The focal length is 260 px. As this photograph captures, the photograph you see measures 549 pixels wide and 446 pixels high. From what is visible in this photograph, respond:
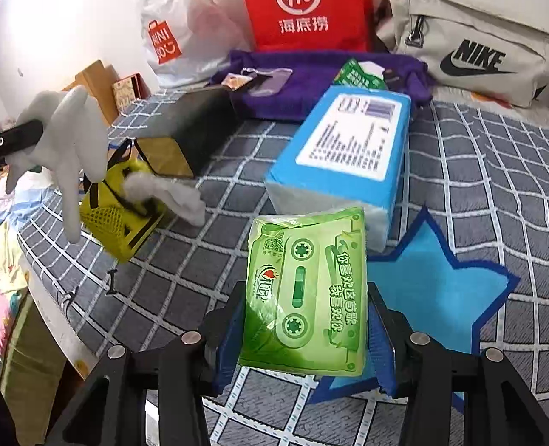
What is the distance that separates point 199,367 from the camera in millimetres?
70

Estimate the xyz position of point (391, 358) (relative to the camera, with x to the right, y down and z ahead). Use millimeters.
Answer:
(35, 42, 67)

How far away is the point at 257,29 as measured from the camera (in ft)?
1.391

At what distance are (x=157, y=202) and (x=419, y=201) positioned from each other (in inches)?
9.56

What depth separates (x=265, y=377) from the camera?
0.151 m

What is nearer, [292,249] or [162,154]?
[292,249]

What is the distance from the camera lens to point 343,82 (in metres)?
0.341

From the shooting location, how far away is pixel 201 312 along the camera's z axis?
0.191 metres

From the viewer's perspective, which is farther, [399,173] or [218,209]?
[218,209]

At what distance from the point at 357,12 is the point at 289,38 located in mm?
143

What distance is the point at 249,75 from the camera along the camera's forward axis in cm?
43.1

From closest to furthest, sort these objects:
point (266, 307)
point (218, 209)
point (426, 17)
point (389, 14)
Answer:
point (266, 307), point (218, 209), point (426, 17), point (389, 14)

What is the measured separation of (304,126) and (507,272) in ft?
0.675

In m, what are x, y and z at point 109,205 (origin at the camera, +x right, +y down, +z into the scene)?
(-0.142, -0.015, 0.193)

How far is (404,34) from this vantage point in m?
0.326

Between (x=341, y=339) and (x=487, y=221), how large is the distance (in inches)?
6.95

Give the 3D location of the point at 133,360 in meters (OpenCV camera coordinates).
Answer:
(-0.049, 0.046, 0.070)

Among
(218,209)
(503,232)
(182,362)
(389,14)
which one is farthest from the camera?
(389,14)

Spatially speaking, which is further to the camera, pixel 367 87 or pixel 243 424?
pixel 367 87

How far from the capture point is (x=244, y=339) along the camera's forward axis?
10.1cm

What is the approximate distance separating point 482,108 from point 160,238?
47.4 cm

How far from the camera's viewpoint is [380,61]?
1.182 ft

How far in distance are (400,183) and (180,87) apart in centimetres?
51.9
